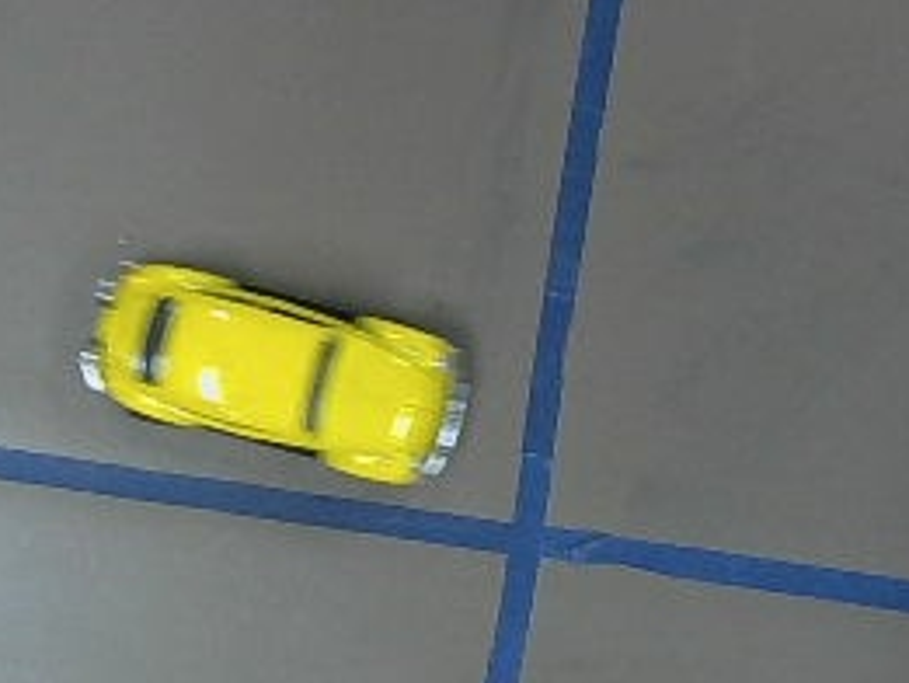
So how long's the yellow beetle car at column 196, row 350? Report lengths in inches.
Approx. 4.5 inches.
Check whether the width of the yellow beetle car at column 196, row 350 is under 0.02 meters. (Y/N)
N.
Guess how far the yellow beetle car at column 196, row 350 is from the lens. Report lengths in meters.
Approx. 0.477 meters.
